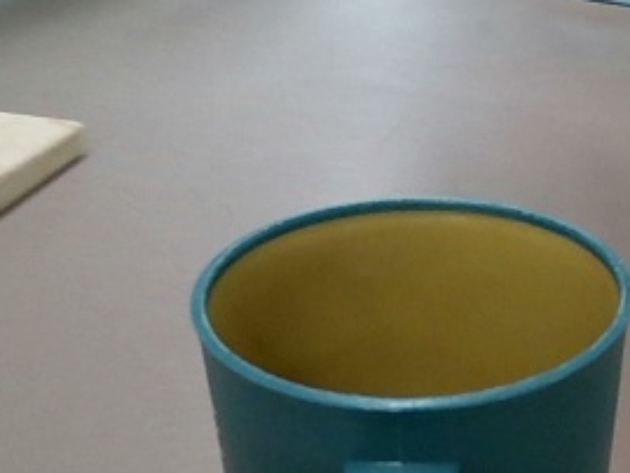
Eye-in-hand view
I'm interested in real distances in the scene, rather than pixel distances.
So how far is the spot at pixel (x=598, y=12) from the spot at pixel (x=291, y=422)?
Around 125.2cm.
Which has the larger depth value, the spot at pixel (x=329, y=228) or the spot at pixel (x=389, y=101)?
The spot at pixel (x=389, y=101) is further.
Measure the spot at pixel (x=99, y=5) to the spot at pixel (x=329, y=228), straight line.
That's roughly 82.5cm.
